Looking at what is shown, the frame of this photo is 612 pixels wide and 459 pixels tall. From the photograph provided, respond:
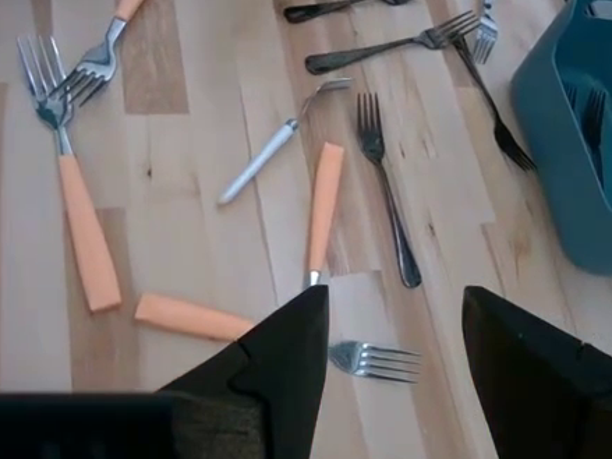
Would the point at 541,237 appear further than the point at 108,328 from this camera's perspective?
Yes

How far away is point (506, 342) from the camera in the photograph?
0.078 m

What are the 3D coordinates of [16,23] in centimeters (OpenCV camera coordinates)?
(-21.4, -15.3, 36.0)

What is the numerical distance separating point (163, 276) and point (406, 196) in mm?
210

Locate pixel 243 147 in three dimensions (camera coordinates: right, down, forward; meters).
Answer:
(-0.049, -0.066, 0.374)

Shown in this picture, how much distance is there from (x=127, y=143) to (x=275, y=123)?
0.378 ft

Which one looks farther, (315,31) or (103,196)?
(315,31)

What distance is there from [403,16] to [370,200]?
0.735ft

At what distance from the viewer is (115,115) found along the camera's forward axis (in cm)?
35.6

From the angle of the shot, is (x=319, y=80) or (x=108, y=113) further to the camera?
(x=319, y=80)

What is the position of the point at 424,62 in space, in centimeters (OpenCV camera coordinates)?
(12.3, -17.3, 45.8)

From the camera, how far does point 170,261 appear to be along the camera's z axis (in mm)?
331

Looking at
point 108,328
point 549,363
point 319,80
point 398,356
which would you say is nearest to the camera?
point 549,363

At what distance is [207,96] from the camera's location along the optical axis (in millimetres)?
381

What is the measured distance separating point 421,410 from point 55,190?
30.6cm

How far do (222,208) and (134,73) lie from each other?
13.0 centimetres

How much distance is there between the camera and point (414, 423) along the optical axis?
333 mm

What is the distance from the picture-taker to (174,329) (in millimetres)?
312

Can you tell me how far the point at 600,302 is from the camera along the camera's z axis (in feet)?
1.361

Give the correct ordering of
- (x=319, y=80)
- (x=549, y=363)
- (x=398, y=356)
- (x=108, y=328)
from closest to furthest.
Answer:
(x=549, y=363) → (x=108, y=328) → (x=398, y=356) → (x=319, y=80)

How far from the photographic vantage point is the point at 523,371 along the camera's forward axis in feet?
0.238

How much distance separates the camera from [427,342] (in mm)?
357

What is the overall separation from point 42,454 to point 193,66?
0.387 meters
